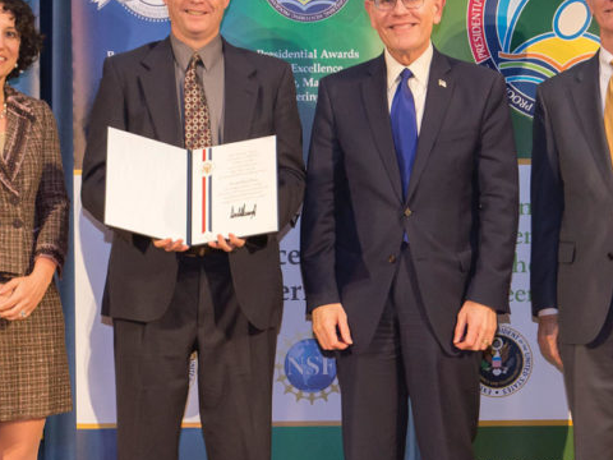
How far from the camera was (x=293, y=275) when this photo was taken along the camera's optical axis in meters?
3.55

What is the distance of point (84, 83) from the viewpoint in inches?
136

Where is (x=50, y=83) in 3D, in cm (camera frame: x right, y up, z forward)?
(-123, 70, 498)

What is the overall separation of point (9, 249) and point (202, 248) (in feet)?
1.81

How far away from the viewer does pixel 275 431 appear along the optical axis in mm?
3535

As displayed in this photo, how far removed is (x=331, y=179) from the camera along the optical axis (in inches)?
123

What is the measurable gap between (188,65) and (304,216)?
57cm

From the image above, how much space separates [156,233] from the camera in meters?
2.84

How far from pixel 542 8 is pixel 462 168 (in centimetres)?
84

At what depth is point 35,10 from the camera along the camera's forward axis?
11.1 ft

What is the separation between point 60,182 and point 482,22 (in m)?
1.51

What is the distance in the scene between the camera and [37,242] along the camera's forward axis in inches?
120

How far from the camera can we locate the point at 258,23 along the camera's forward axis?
3537 millimetres

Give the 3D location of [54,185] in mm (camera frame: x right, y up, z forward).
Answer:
(-761, 133, 3128)

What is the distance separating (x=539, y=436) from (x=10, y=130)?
78.7 inches

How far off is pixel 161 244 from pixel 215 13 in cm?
75

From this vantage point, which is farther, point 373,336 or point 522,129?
point 522,129

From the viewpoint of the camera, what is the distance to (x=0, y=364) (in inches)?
115

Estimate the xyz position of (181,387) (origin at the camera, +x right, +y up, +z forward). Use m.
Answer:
(-0.37, -0.47, 3.05)
